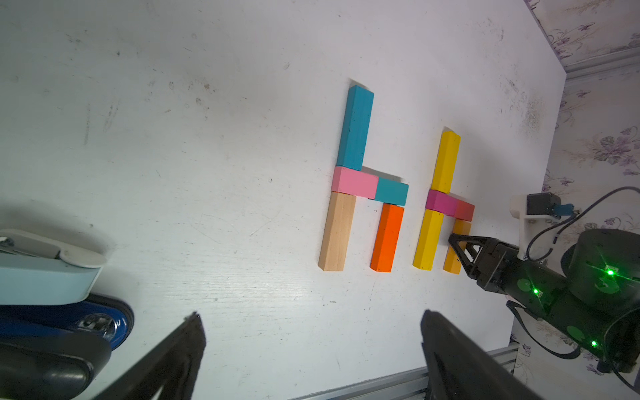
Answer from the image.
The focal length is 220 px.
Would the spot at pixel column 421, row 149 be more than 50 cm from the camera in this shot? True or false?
False

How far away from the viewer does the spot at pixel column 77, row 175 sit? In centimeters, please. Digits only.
16.6

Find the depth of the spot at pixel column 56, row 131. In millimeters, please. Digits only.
158

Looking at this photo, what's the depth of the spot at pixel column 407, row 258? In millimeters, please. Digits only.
356

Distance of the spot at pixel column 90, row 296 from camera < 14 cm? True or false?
False

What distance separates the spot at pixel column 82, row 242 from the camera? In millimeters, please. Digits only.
171

